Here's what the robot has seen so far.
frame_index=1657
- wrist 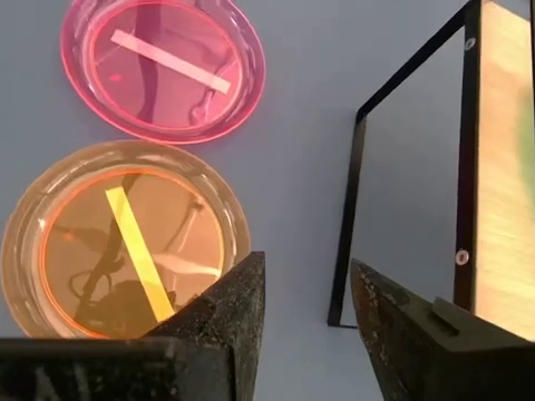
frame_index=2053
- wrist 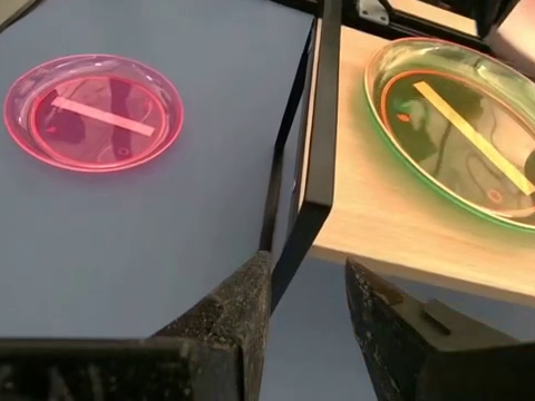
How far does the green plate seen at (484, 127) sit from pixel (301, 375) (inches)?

8.4

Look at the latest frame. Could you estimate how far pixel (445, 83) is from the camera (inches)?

10.0

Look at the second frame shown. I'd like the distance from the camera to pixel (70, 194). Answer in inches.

11.8

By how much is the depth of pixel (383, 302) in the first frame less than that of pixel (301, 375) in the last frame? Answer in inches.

7.2

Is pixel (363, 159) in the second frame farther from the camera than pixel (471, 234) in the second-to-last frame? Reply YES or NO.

YES

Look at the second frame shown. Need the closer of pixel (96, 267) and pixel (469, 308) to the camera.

pixel (96, 267)

